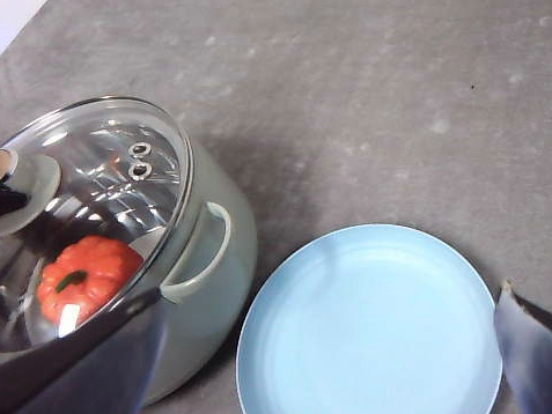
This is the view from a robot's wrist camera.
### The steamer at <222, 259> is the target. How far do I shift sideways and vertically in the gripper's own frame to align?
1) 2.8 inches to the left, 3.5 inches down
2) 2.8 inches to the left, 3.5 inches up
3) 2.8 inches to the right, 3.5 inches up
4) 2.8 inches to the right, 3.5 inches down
1

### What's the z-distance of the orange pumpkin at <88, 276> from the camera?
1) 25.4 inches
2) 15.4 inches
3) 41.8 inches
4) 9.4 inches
2

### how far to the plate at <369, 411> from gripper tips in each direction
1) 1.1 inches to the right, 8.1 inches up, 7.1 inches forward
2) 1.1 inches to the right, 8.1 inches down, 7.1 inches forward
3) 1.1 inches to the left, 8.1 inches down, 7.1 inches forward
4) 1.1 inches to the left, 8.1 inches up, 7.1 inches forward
2

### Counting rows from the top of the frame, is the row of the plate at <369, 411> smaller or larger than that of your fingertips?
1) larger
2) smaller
1

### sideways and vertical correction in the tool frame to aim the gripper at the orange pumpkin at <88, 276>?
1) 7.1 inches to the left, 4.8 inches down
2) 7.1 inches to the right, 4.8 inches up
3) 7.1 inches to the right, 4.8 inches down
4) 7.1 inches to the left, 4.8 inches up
1

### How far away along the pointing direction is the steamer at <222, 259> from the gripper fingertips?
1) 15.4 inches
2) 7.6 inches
2

